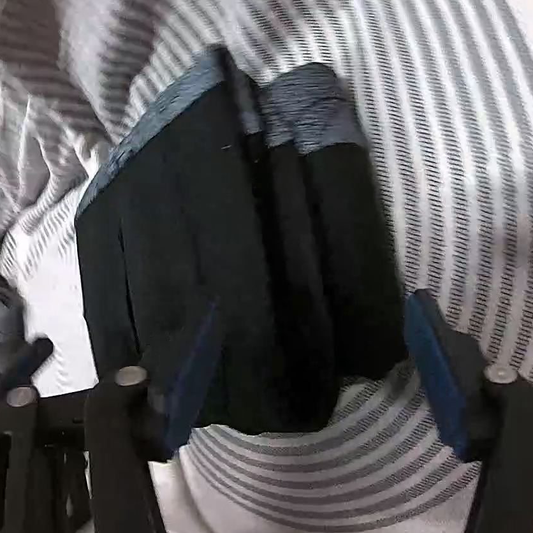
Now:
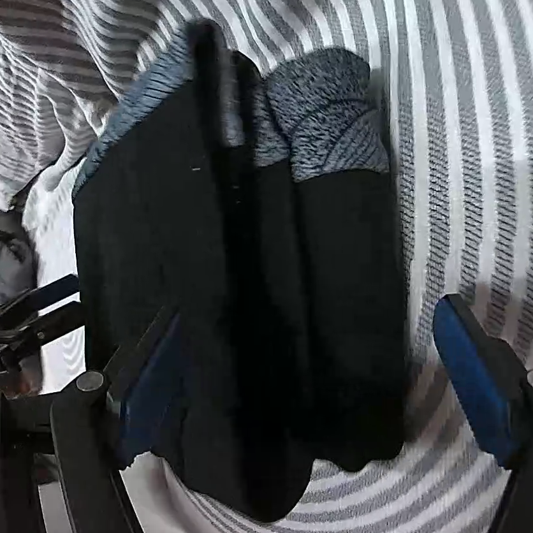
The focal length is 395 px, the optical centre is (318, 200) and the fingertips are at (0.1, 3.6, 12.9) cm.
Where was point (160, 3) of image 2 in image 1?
[154, 40]
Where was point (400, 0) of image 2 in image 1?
[356, 24]
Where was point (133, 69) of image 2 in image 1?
[125, 100]
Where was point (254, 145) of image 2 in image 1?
[266, 132]
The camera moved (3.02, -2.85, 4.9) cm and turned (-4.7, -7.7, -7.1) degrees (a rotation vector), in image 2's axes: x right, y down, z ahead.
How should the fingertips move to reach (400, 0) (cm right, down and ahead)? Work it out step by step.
Match in image 1: (356, 24)
Lens distortion: too large to triangulate
Depth by eye: about 16.4 cm
Right of the camera: about 3.8 cm
Down from the camera: about -9.3 cm
Offset = (right, down, depth) - fingertips = (3.8, -9.3, 16.4) - (0.1, 3.6, 12.9) = (3.7, -12.9, 3.5) cm
If I closed now, would that point be between the fingertips? no
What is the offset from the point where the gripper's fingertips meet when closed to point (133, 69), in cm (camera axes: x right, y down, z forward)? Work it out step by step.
Match in image 1: (125, 100)
Lens distortion: large, but it mostly cancels out here
With the camera's turn undone = (125, 100) rotated by (4.7, 7.7, 7.1) degrees = (198, 51)
Parallax in x = 198 - 133 = 65 px
Pixels from centre = 198 - 318 = -120 px
Depth = (focal length * move right - pixels from centre * move ahead) / parallax = (395 * 3.02 - (-120) * 4.9) / 65 = (1192.9 - (-588)) / 65 = 1780.9 / 65 = 27.4 cm
Right of the camera: about -14.6 cm
Down from the camera: about -10.4 cm
Offset = (right, down, depth) - fingertips = (-14.6, -10.4, 27.4) - (0.1, 3.6, 12.9) = (-14.7, -14.0, 14.5) cm
If I closed now, would that point be between the fingertips? no
